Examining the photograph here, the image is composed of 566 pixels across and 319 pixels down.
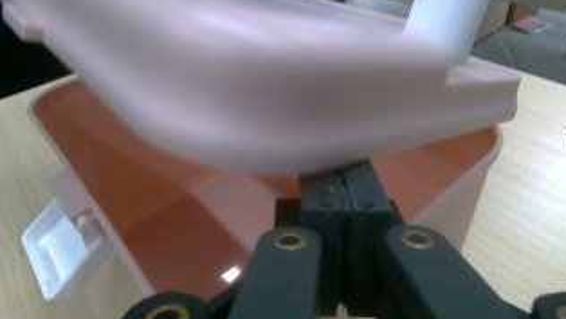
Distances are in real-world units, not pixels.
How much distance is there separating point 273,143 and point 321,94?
0.01 metres

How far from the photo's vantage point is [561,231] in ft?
0.90

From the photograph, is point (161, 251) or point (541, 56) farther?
point (541, 56)

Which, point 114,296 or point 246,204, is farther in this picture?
point 246,204

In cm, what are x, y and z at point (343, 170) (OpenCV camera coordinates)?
(1.4, 0.3, 9.3)

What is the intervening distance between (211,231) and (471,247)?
186 mm

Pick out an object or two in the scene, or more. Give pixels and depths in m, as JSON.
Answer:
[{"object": "tilted lid", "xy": [228, 105], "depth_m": 0.079}]

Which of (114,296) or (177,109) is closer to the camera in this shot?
(177,109)

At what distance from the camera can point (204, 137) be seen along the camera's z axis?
0.268 feet

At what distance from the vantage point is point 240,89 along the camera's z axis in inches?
3.06

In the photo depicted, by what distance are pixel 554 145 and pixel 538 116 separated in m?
0.05

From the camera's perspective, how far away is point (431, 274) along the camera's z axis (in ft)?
0.20

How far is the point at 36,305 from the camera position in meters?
0.27

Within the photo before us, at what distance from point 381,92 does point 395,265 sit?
42mm

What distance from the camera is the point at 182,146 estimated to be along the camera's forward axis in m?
0.08

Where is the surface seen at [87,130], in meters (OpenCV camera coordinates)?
(-0.128, -0.019, 0.260)

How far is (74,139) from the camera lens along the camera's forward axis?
25.2 cm

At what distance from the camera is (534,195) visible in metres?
0.30
